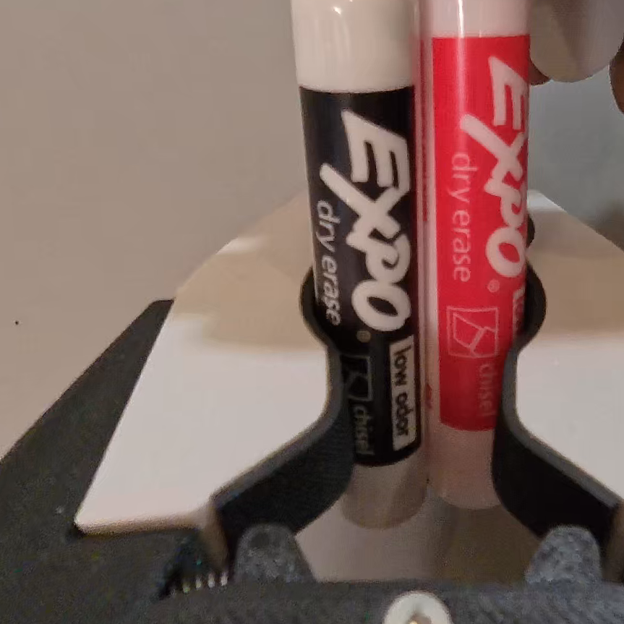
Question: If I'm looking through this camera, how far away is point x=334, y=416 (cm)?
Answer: 7.7 cm

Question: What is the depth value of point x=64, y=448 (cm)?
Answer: 8.0 cm

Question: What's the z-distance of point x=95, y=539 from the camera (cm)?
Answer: 7.1 cm

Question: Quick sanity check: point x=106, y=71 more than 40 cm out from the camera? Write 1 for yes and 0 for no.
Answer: 0

